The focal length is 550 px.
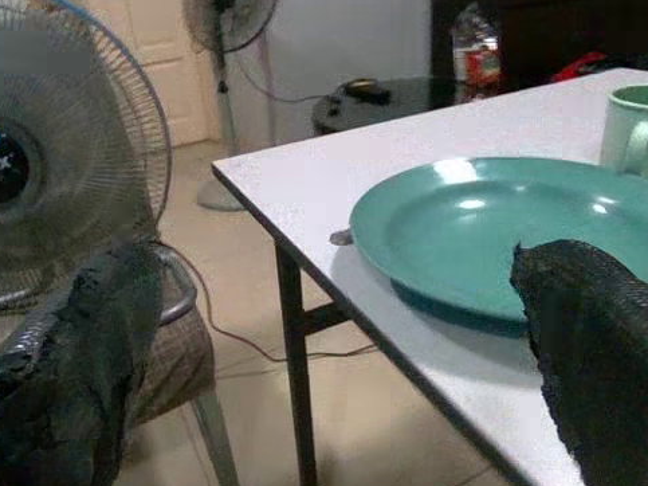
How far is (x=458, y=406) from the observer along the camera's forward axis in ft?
0.93

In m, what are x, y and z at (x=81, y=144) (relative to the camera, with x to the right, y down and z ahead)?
(-0.313, -0.127, 0.685)

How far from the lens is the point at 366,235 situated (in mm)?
392

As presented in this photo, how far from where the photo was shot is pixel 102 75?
679 mm

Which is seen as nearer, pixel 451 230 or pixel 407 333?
pixel 407 333

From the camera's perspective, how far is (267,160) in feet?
2.03

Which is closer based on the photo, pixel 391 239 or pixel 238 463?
pixel 391 239

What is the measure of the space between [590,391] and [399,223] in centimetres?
34.1

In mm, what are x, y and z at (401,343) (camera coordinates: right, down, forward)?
(46, 59, 326)

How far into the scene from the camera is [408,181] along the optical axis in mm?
446

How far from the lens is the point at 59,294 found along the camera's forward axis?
0.08 meters

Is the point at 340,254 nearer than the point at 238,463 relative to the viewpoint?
Yes

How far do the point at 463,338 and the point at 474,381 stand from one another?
0.03 m

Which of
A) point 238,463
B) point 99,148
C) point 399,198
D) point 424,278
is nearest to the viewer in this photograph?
point 424,278

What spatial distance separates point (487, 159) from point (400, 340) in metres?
0.20

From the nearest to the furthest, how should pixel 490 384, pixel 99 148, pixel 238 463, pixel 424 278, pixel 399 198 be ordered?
pixel 490 384
pixel 424 278
pixel 399 198
pixel 99 148
pixel 238 463

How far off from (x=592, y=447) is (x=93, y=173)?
2.366 feet

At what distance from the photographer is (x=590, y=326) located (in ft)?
0.25

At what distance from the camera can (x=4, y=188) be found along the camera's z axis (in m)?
0.65

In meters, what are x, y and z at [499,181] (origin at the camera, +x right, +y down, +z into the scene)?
(0.143, -0.050, 0.446)

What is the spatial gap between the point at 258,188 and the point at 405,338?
0.28 m

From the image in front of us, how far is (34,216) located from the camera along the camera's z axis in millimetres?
681

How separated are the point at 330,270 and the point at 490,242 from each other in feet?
0.39
